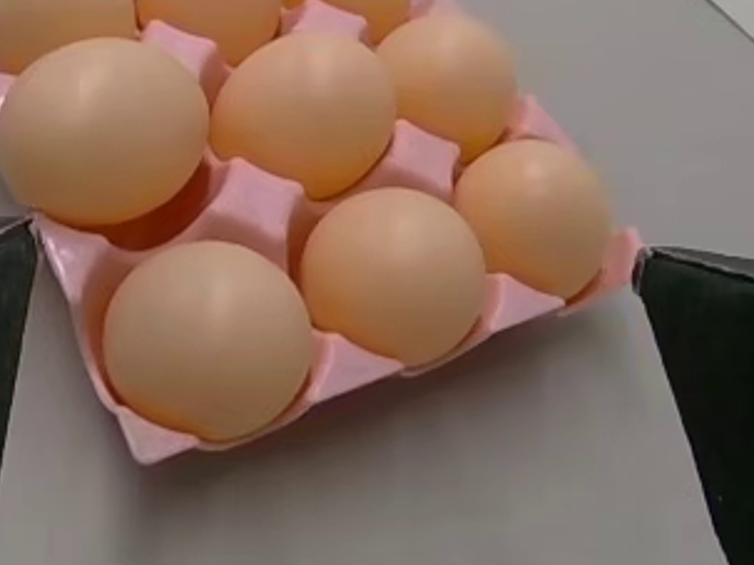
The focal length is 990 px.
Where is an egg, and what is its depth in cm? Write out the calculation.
Location: (391, 265)
Opposite edges: (312, 234), (480, 308)
Size in the image = √((480 - 312)² + (308 - 234)²) = 184 px
Physical size ≈ 3.9 cm
Depth = focal length × physical size / size in the image = 990 × 3.9 / 184 = 21.0 cm
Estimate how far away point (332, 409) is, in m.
0.221
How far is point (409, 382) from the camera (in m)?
0.230
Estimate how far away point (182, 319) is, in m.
0.184
